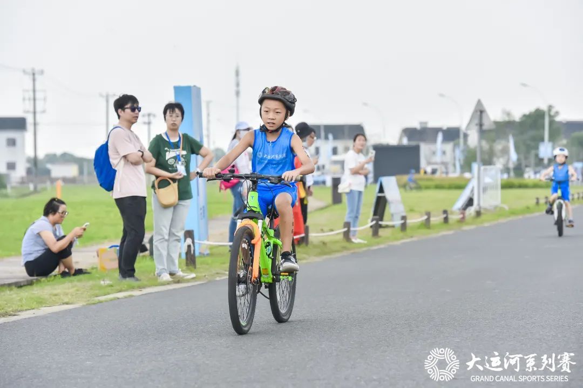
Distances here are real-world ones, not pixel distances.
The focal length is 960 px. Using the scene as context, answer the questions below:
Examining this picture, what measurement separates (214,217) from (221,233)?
8.64m

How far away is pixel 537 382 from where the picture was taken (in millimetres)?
4891

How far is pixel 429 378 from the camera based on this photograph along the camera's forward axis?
4957 millimetres

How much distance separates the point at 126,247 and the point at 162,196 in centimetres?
69

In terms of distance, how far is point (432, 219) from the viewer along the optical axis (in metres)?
23.3

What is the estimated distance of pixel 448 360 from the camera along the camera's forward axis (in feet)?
17.8

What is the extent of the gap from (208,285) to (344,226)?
22.4ft

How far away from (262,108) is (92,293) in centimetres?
353

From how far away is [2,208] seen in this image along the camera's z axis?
1613 inches

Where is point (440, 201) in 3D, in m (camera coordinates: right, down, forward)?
(6.85, 0.32, 43.91)

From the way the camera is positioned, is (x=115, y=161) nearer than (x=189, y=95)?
Yes

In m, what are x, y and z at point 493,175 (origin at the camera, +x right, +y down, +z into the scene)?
(6.32, -0.59, 29.92)

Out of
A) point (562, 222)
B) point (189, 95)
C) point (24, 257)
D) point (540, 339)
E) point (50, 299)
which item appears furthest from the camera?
point (562, 222)

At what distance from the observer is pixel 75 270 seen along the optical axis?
38.1 feet

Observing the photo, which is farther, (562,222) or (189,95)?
(562,222)

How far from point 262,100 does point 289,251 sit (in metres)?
1.14

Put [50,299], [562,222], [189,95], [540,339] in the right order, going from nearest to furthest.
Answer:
1. [540,339]
2. [50,299]
3. [189,95]
4. [562,222]

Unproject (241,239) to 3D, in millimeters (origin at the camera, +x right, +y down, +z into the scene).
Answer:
(-338, 304, 6406)

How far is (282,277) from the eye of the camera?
712 centimetres

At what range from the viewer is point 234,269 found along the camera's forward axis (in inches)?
246

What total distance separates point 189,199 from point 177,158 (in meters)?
0.53

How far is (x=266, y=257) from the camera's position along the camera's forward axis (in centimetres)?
684

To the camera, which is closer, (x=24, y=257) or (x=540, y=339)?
(x=540, y=339)
